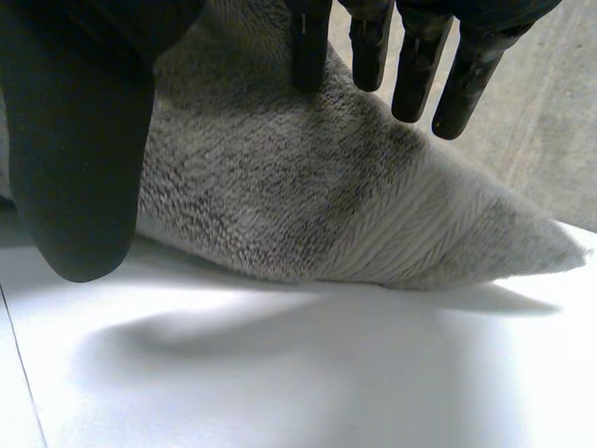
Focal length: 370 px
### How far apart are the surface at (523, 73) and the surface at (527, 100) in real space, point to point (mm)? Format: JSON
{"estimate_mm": 36}

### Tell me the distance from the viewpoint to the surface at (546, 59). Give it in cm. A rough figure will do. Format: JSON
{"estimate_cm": 46}

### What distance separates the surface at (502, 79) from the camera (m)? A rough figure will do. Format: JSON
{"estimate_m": 0.49}

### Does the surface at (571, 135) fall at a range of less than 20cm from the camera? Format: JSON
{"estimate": false}

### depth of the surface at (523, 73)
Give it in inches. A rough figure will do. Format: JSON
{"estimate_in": 19}

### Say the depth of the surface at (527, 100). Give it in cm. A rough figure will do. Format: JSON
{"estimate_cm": 47}

